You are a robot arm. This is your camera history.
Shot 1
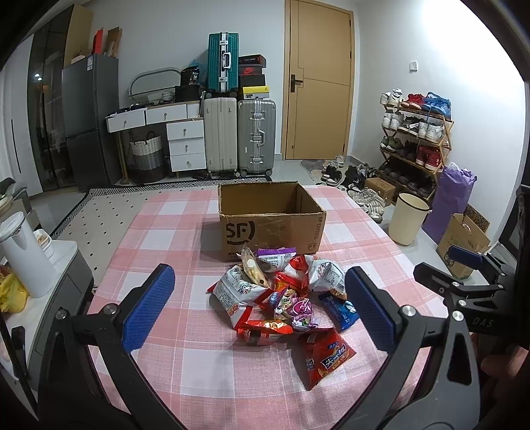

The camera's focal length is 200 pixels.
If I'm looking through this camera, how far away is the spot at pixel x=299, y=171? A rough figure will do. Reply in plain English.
Along the camera's viewing axis, the spot at pixel x=299, y=171 is 2.9 m out.
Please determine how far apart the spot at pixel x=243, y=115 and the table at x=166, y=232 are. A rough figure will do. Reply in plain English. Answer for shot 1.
As the crow flies, the spot at pixel x=243, y=115 to the table at x=166, y=232 is 2.0 m.
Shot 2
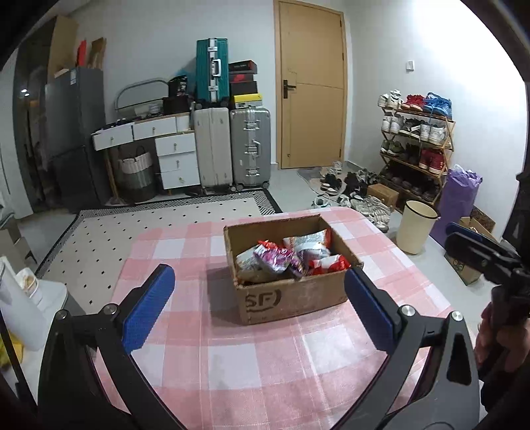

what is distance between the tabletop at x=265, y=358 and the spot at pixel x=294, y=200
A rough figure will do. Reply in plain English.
The 3D distance between the tabletop at x=265, y=358 and the spot at pixel x=294, y=200 comes to 2.1 m.
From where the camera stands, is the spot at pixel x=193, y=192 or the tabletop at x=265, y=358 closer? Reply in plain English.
Of the spot at pixel x=193, y=192 and the tabletop at x=265, y=358, the shallower in depth is the tabletop at x=265, y=358.
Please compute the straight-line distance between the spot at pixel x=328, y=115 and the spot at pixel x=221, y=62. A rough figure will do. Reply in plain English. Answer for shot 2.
The spot at pixel x=328, y=115 and the spot at pixel x=221, y=62 are 1.9 m apart.
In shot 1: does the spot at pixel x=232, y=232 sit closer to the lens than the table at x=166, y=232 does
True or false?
true
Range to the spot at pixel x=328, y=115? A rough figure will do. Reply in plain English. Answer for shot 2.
Seen from the camera, the spot at pixel x=328, y=115 lies at a depth of 2.9 m.
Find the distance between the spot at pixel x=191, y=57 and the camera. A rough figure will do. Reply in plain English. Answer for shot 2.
From where the picture was taken, the spot at pixel x=191, y=57 is about 1.8 m away.
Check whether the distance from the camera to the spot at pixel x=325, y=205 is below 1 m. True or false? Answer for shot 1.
true
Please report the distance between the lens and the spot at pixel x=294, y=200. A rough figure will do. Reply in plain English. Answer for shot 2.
The camera sees the spot at pixel x=294, y=200 at a depth of 2.3 m.
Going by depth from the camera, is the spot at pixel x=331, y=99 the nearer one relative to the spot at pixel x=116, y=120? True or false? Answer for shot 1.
false
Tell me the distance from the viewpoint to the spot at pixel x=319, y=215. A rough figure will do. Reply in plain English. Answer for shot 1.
From where the picture was taken, the spot at pixel x=319, y=215 is about 0.5 m away.
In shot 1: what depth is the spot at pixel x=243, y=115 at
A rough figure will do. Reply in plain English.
The camera is separated from the spot at pixel x=243, y=115 by 2.2 m.
